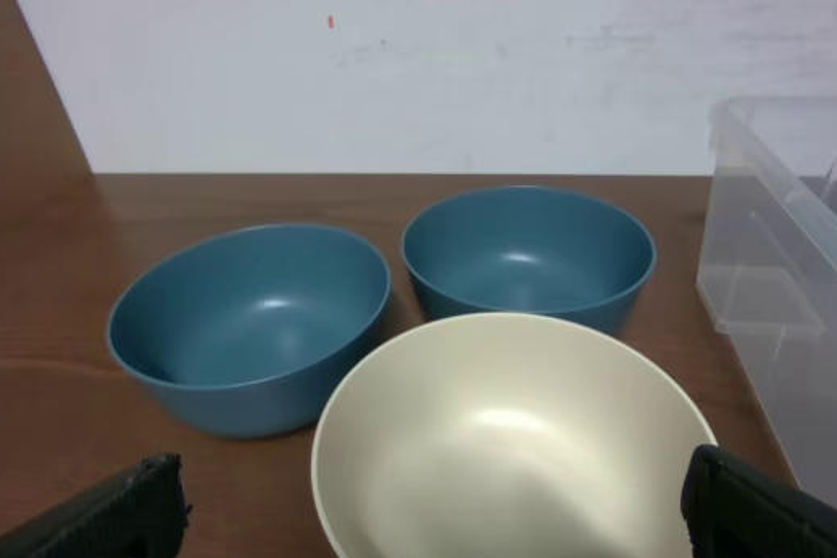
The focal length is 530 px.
Would a leftward move of the gripper carry it toward the container located at (818, 242)? Write 1 for yes and 0 for no. -> 0
Which way — left or right — should the gripper slide to line up with the blue bowl located at (242, 324)? -> Left
How does the container located at (818, 242) compare with the blue bowl located at (242, 324) in distance from the camera? Answer farther or closer. -> Closer
